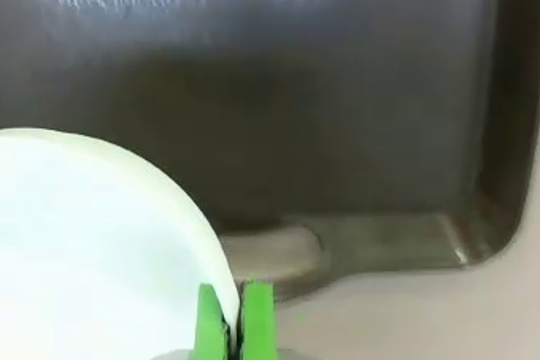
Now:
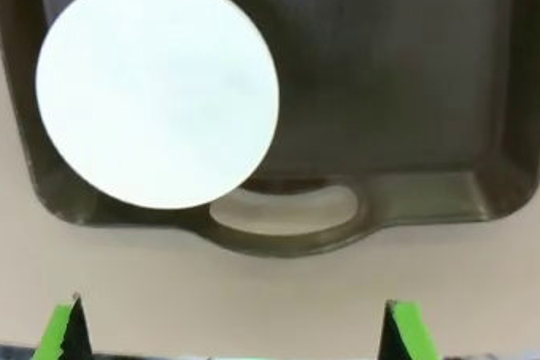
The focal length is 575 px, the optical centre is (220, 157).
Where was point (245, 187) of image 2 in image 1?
hidden
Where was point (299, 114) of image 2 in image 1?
[260, 143]
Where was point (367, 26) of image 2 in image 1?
[344, 45]
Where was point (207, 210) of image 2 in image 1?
hidden
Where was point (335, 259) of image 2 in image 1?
[288, 310]
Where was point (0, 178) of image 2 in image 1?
out of view
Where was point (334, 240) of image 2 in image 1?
[295, 288]
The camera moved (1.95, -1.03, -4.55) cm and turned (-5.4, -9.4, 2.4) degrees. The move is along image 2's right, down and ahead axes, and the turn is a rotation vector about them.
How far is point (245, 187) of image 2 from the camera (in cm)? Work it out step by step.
In image 1: hidden, so can't triangulate
Estimated depth ≈ 33.3 cm
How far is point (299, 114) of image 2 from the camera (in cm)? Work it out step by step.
In image 1: (260, 143)
Lens distortion: small
Corrected for the turn = (260, 143) rotated by (5.4, 9.4, -2.4) degrees = (356, 84)
Shift in x = 356 − 299 = 57 px
Pixels from centre = 356 − 220 = 136 px
Depth = (focal length × move right − pixels from centre × move ahead) ÷ shift = (575 × 1.95 − 136 × (-4.55)) ÷ 57 = (1121.25 − (-618.8)) ÷ 57 = 1740.05 ÷ 57 = 30.5 cm
